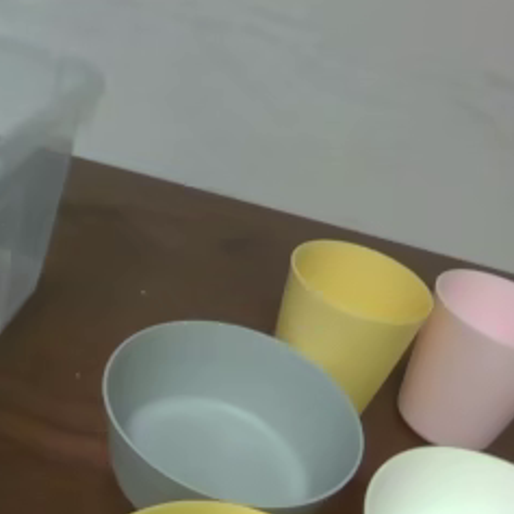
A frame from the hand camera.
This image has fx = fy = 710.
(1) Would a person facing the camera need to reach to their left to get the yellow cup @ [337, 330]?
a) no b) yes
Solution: b) yes
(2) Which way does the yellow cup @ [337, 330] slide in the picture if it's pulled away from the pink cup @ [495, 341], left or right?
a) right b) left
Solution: b) left
